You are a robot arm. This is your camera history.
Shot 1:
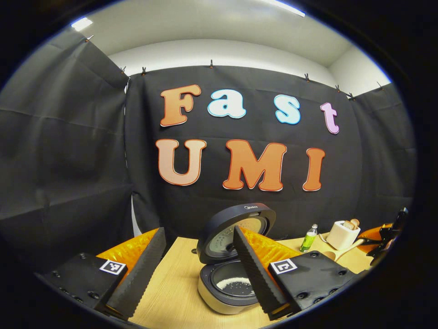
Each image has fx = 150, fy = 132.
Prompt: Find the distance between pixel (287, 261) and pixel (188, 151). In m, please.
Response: about 0.865 metres

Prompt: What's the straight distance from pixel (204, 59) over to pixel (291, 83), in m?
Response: about 0.700 metres

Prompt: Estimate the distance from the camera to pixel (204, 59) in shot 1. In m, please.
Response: about 0.884 metres

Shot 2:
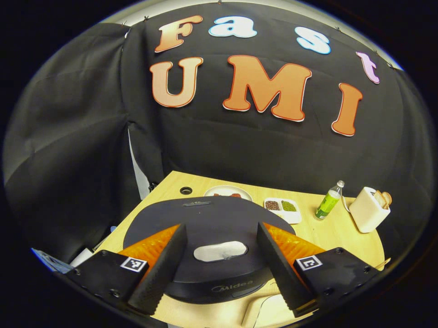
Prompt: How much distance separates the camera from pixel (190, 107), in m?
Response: about 0.673 metres

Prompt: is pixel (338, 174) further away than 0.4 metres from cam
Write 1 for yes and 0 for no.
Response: 1

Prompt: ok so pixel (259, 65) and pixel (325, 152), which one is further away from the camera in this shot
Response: pixel (325, 152)

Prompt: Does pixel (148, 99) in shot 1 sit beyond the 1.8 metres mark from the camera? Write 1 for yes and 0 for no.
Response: 0

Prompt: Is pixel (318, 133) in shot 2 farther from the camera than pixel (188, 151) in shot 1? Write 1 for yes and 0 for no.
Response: 0

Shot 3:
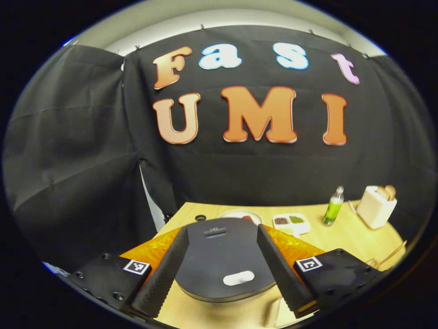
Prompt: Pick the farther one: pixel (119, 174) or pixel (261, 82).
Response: pixel (119, 174)

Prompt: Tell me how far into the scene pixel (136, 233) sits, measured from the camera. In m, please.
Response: about 0.833 metres

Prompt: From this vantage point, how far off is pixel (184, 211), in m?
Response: about 0.752 metres

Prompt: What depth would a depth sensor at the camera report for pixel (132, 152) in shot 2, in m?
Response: about 0.926 metres

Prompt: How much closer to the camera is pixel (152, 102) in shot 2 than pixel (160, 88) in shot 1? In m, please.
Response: 0.138 metres

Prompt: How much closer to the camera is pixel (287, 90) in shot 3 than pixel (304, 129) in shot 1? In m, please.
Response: 0.253 metres

